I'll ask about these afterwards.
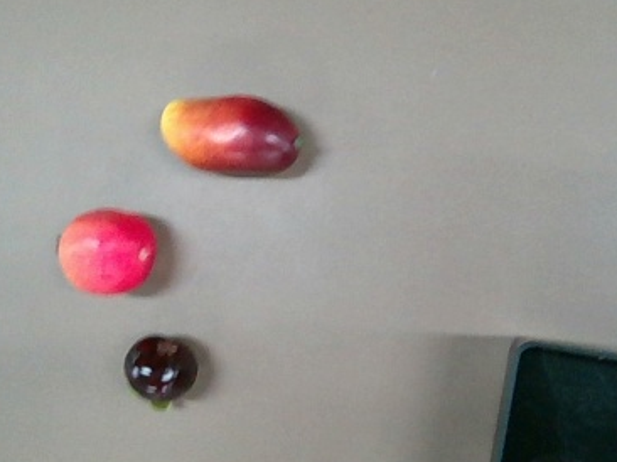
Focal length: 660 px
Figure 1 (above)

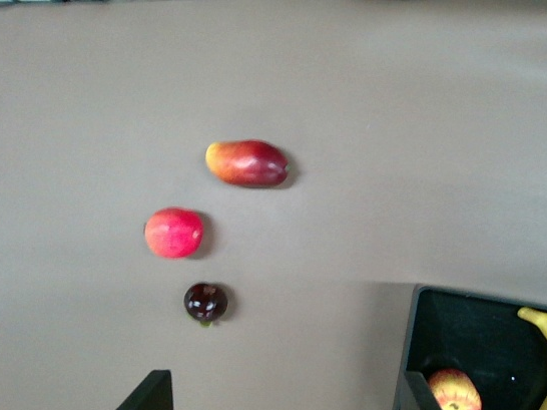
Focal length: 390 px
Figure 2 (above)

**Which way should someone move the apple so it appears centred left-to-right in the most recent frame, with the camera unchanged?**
Right

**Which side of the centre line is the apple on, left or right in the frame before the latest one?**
Left

